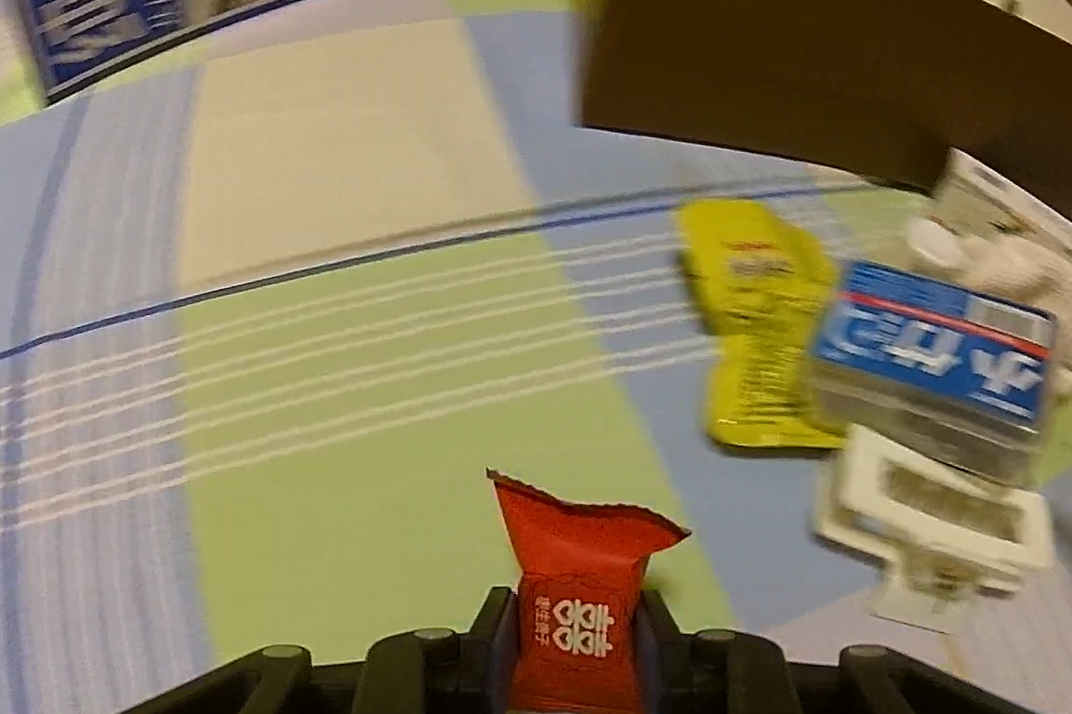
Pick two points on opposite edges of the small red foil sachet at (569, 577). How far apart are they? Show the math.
True size ~ 4.7 cm
Endpoints: (538, 710), (588, 503)
Size in the image = sqrt((588 - 538)**2 + (710 - 503)**2) = 213 px
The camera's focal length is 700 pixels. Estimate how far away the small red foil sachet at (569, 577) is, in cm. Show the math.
Distance from the camera = focal length * true size / size in the image = 700 * 4.7 / 213 = 15.4 cm
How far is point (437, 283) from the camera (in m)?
0.246
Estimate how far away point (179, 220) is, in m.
0.241
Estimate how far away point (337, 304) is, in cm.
23.5
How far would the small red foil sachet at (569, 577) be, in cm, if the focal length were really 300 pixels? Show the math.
Distance from the camera = focal length * true size / size in the image = 300 * 4.7 / 213 = 6.6 cm
